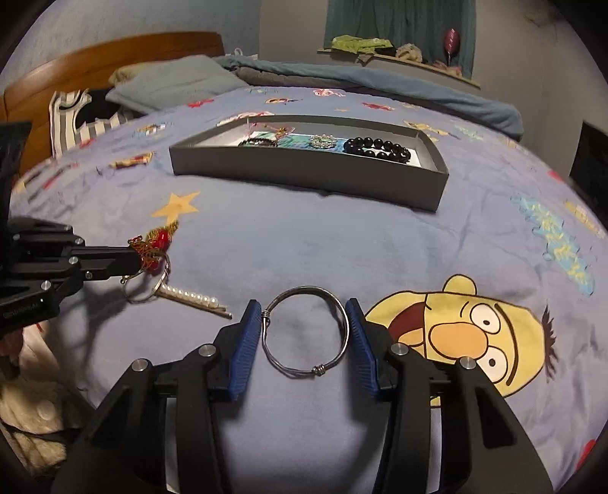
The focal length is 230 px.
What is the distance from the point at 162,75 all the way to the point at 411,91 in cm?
120.2

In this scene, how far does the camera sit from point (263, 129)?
36.4 cm

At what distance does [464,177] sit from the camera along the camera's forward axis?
24.4 cm

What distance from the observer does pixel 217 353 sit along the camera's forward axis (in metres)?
0.076

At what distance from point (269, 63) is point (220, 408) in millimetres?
1521

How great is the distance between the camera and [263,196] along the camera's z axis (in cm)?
19.5

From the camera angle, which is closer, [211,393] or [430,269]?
[211,393]

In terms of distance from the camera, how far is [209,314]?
127mm

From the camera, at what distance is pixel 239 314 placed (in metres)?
0.125

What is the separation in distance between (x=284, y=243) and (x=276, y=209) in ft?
0.128

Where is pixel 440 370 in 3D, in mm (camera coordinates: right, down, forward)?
(52, 45, 67)

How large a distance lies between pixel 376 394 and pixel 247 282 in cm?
9.7

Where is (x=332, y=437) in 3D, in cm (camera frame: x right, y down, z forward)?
(1.4, 8.1, 7.5)

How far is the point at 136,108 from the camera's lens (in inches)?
25.09

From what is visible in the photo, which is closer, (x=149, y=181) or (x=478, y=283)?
(x=478, y=283)

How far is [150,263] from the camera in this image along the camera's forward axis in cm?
14.4
